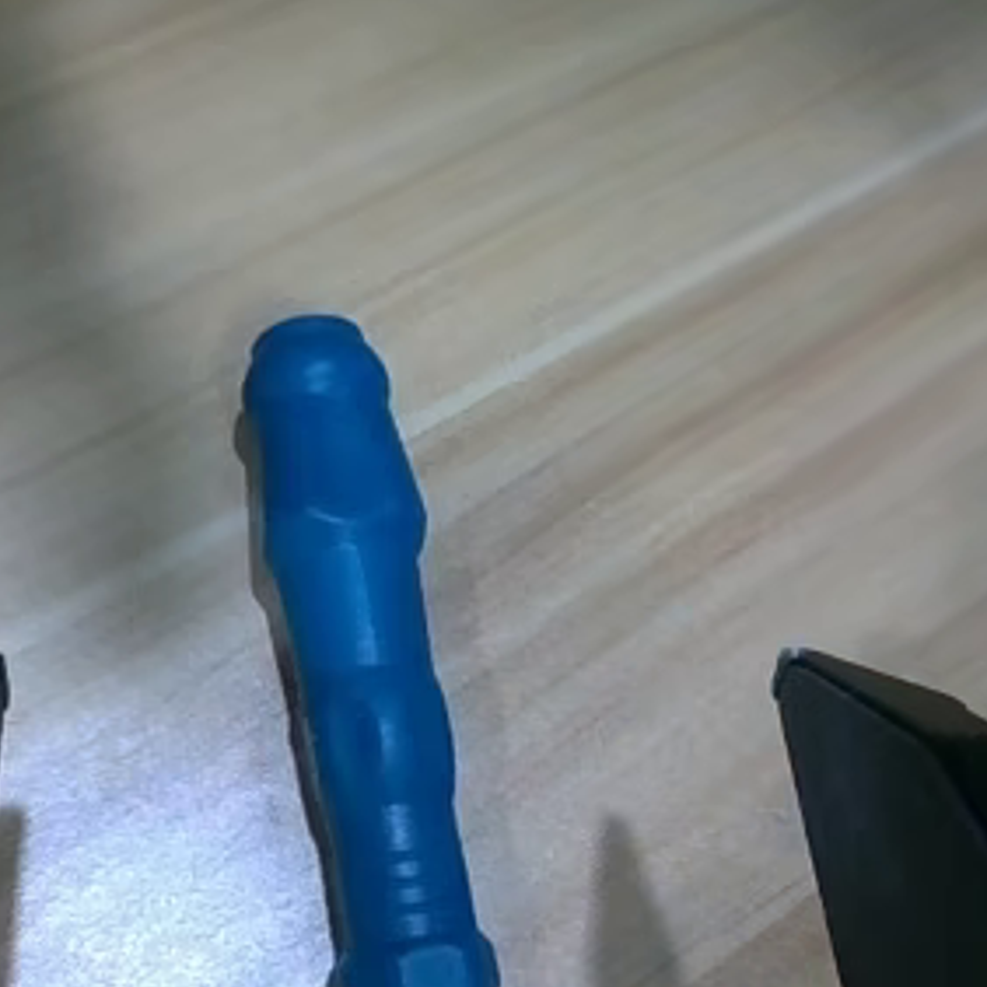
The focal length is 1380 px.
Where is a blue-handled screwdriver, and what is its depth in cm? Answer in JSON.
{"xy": [337, 488], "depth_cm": 17.1}
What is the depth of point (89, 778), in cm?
17.7
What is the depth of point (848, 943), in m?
0.12
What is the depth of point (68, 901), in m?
0.17
